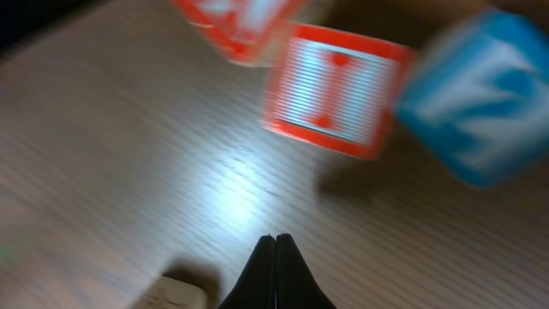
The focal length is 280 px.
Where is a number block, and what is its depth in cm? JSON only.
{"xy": [340, 71], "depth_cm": 6.9}
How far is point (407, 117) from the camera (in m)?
0.068
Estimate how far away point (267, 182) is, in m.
0.119
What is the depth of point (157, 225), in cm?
14.7
